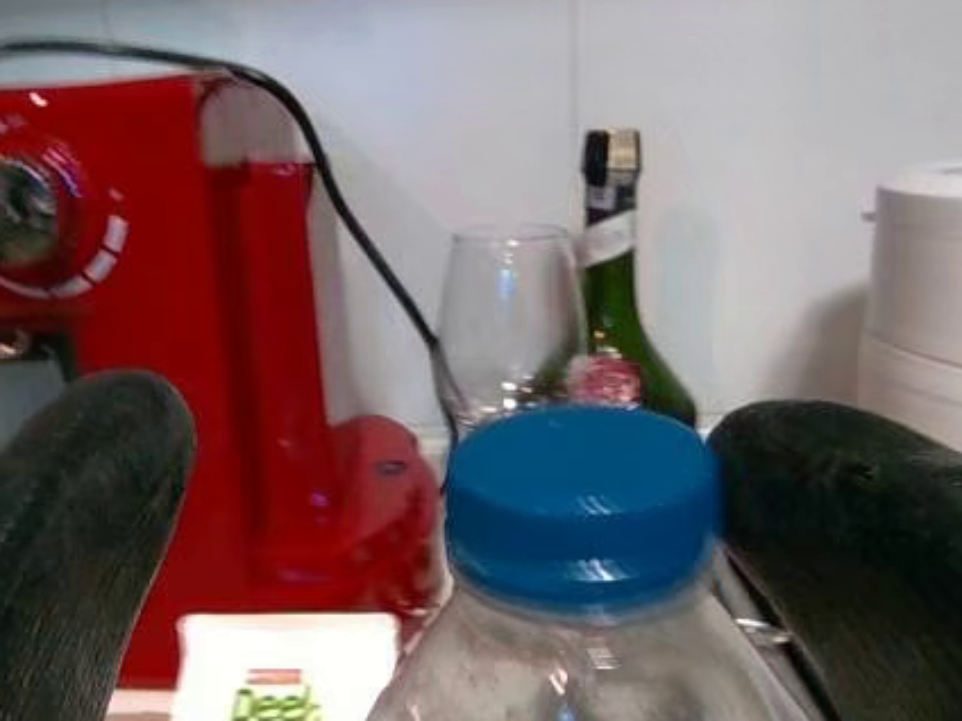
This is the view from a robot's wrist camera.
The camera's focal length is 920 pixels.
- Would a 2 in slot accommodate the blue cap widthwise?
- yes
